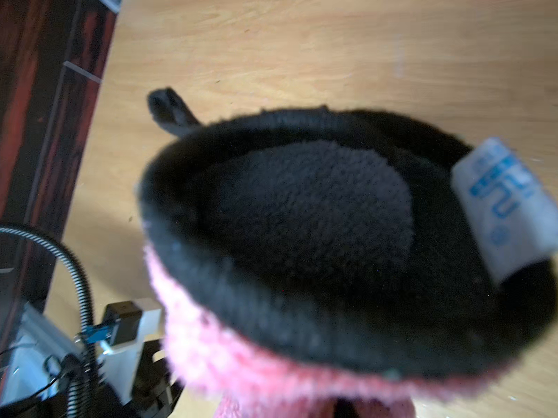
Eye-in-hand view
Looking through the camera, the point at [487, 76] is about 23.6 cm away.
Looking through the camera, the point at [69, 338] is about 51.8 cm away.
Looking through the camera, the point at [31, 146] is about 54.8 cm away.
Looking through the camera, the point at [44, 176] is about 57.8 cm away.
